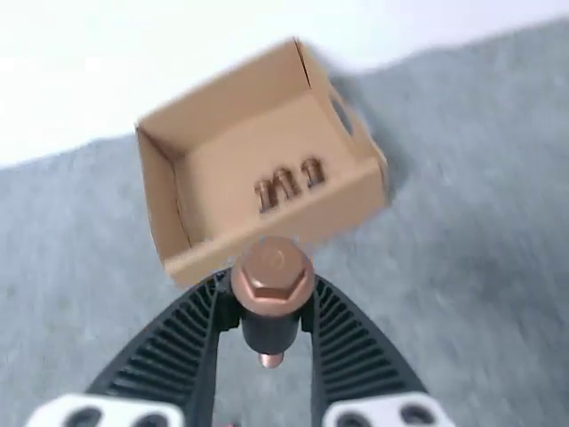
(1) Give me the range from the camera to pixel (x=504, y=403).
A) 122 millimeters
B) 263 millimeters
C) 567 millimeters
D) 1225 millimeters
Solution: B
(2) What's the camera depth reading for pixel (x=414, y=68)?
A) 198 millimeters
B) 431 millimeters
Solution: B
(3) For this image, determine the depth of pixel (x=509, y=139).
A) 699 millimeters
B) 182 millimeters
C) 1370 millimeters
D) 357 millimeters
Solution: D
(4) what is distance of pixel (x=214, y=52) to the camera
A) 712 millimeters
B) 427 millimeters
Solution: B
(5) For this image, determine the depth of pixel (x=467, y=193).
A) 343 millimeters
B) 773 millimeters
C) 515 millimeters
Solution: A
